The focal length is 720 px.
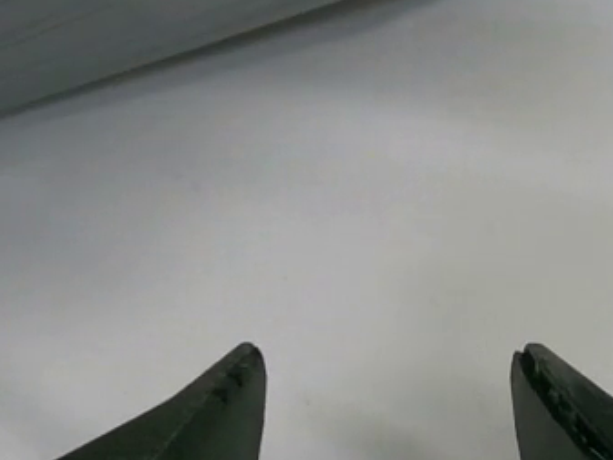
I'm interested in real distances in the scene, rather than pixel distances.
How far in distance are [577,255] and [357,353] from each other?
7.7cm

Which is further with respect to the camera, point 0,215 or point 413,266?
point 0,215

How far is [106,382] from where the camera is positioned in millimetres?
286

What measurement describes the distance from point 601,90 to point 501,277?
0.226 feet

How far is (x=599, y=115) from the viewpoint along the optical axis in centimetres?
21.8

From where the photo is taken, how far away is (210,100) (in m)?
0.310

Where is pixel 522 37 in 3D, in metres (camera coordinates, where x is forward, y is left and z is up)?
(0.242, -0.075, 0.067)

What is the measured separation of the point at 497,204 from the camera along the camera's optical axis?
226 millimetres

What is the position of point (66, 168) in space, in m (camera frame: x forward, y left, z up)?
(0.344, 0.109, 0.028)

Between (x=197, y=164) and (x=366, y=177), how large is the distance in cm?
8.0

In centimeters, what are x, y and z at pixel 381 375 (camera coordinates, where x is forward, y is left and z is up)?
(22.7, -2.4, -4.7)

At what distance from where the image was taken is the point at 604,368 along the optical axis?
0.192 m

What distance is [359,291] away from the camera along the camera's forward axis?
0.242 meters

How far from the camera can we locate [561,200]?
21.5 centimetres

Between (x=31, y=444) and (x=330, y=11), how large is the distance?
21.0 cm

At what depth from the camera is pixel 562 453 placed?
10.3cm

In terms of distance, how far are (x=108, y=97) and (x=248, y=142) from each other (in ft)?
0.299

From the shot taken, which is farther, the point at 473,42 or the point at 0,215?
the point at 0,215

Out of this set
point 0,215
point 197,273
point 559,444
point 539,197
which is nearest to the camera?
point 559,444

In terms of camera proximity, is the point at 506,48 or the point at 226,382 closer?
the point at 226,382

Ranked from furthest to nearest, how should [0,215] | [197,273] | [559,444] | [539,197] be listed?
[0,215] > [197,273] > [539,197] > [559,444]

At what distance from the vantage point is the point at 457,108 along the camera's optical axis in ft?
0.808

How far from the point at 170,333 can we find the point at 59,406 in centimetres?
5.8
